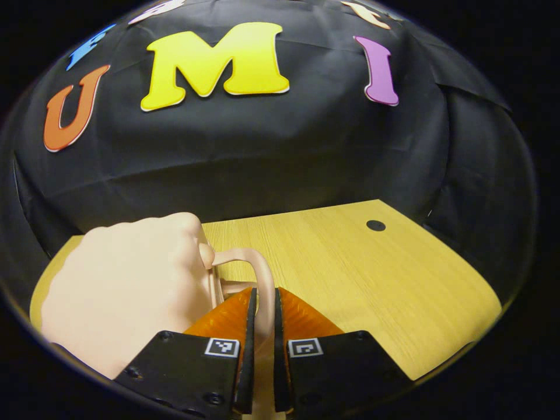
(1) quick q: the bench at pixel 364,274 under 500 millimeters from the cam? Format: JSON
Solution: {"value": true}
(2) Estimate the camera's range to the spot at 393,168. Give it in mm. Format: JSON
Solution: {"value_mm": 515}
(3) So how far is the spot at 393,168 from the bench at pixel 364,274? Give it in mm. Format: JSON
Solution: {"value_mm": 425}
